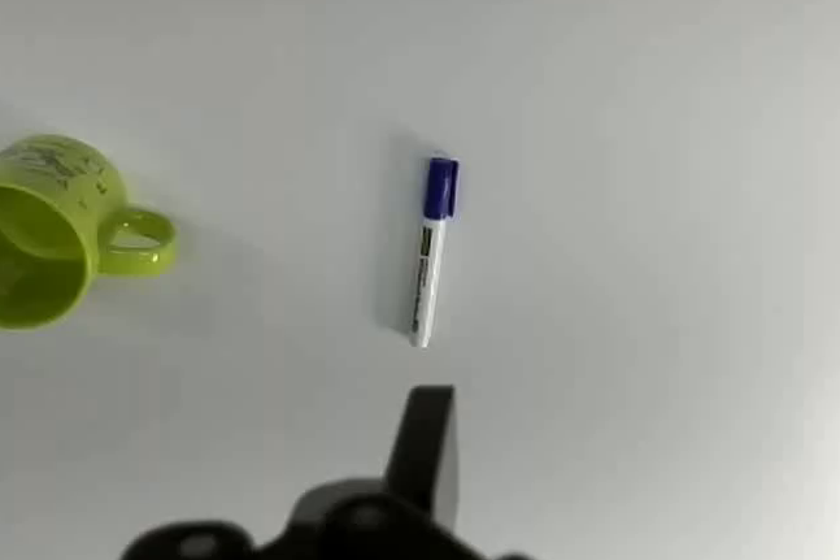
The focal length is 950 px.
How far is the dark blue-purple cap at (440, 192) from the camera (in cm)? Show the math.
Real size ≈ 4.0 cm
Opposite edges: (438, 220), (444, 158)
Size in the image = sqrt((444 - 438)^2 + (220 - 158)^2) = 62 px
Depth = focal length * real size / size in the image = 950 * 4.0 / 62 = 61.3 cm
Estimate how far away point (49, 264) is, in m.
0.584
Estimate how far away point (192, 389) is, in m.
0.655
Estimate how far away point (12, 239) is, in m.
0.582
